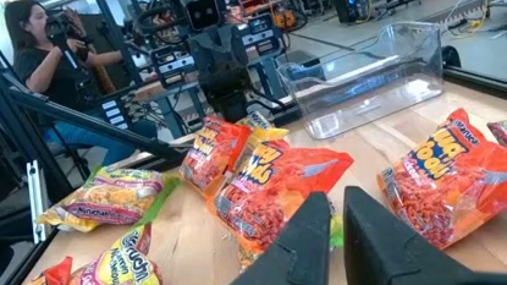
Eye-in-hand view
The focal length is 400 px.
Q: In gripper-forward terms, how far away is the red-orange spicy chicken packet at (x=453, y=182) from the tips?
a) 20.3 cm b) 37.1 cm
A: a
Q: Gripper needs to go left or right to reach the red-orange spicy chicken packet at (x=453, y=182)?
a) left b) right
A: b
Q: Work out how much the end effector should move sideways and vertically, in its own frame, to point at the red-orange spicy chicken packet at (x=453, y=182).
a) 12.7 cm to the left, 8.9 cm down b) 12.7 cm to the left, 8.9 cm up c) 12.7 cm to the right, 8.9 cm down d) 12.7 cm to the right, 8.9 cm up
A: c
